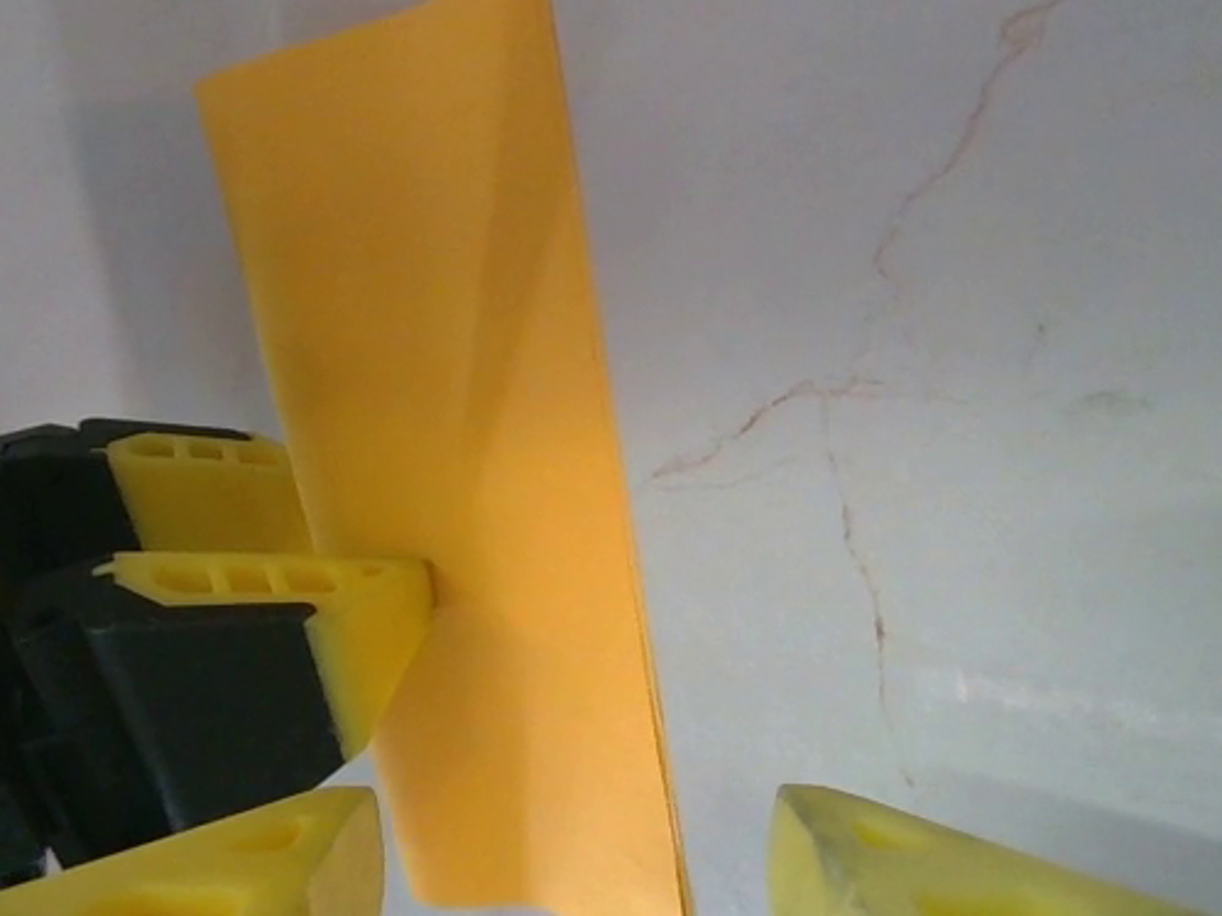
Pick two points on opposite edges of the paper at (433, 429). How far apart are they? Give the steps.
True span ≈ 19.9 cm
Endpoints: (370, 24), (508, 902)
Span in the image = √((508 − 370)² + (902 − 24)²) = 889 px
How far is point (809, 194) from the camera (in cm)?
12.2
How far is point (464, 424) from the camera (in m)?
0.195
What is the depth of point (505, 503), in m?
0.193
